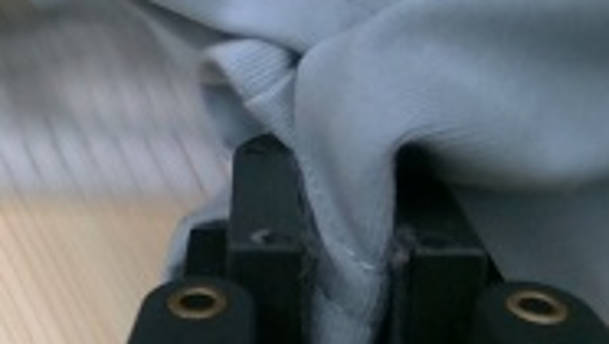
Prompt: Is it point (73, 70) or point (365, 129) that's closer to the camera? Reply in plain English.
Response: Point (365, 129), it seems.

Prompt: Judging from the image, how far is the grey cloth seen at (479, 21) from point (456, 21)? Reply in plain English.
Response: Just about 0.1 inches.

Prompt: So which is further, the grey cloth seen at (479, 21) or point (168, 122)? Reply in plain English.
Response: Point (168, 122) is deeper.

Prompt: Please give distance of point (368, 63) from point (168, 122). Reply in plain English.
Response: Close to 3.4 inches.

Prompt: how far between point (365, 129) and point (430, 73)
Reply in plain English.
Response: About 0.4 inches, straight-line.

